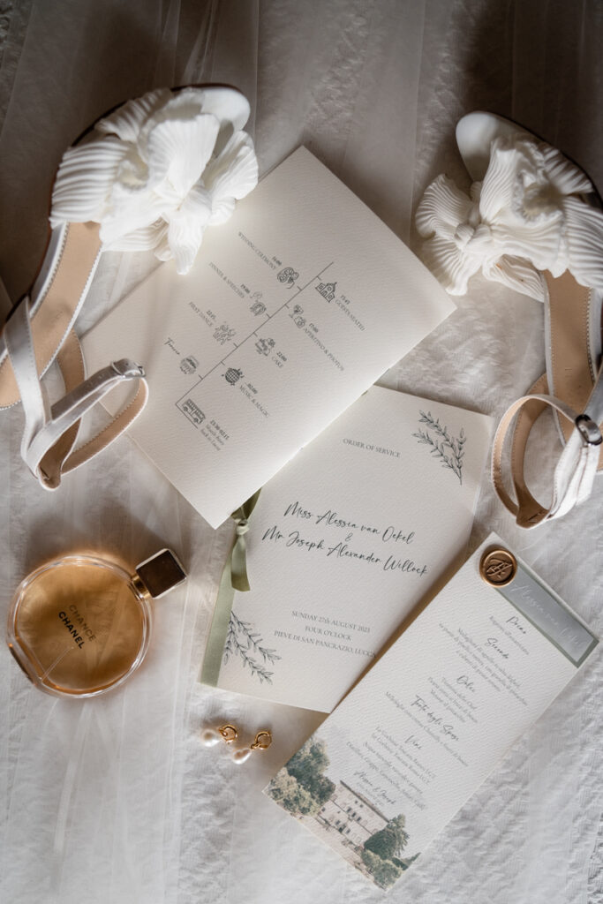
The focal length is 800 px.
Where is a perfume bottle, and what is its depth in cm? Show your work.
Position in the image: (86, 620)
Edges: (20, 664), (179, 562)
Apparent size = √((179 - 20)² + (664 - 562)²) = 189 px
Physical size ≈ 12.0 cm
Distance = focal length × physical size / apparent size = 800 × 12.0 / 189 = 50.8 cm
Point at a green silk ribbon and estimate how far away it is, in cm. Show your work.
Position in the image: (227, 593)
Edges: (207, 683), (258, 490)
Apparent size = √((258 - 207)² + (683 - 490)²) = 200 px
Physical size ≈ 12.7 cm
Distance = focal length × physical size / apparent size = 800 × 12.7 / 200 = 50.8 cm
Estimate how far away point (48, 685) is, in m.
0.505
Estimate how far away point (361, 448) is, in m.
0.513
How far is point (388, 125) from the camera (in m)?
0.512
